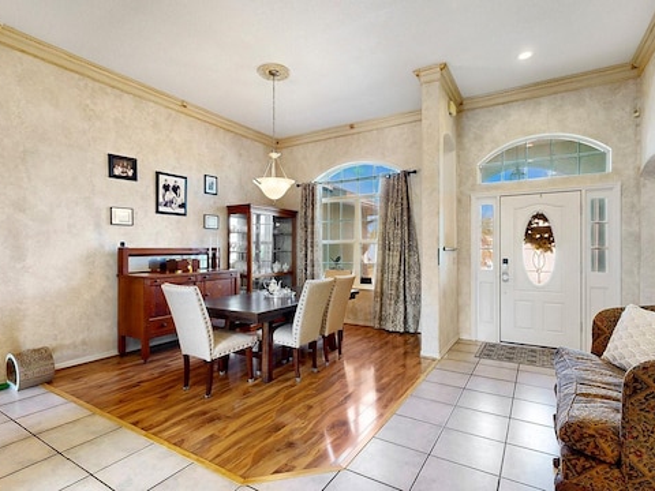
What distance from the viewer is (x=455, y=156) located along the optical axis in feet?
15.8

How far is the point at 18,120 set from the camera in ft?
11.1

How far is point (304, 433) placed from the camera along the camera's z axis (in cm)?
243

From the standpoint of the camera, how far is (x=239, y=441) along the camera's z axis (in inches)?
91.6

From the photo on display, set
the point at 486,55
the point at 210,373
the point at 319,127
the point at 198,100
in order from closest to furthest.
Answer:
the point at 210,373 → the point at 486,55 → the point at 198,100 → the point at 319,127

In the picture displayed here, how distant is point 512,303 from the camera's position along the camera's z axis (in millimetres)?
4541

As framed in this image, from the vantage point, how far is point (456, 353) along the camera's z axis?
4.17 m

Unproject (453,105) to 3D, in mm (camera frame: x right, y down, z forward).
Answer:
(1581, -1751, 4450)

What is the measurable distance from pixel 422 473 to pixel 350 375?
5.05 feet

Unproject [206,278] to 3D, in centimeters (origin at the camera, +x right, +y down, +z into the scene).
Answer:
(-153, 42, 453)

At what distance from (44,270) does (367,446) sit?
349 cm

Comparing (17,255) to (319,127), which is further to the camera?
(319,127)

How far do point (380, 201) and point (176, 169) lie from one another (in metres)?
2.93

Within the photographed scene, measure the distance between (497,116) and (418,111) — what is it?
1063 millimetres

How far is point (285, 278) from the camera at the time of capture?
6159 millimetres

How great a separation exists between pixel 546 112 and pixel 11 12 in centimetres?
545

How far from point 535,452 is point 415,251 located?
323 cm

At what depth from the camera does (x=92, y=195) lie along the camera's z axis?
3901 millimetres

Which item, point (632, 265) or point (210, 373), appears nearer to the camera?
point (210, 373)

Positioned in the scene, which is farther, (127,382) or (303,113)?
(303,113)

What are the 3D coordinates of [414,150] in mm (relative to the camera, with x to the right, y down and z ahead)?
(1275, -1395, 5229)

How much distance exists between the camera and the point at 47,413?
2.69 m

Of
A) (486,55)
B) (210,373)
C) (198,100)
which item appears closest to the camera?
(210,373)
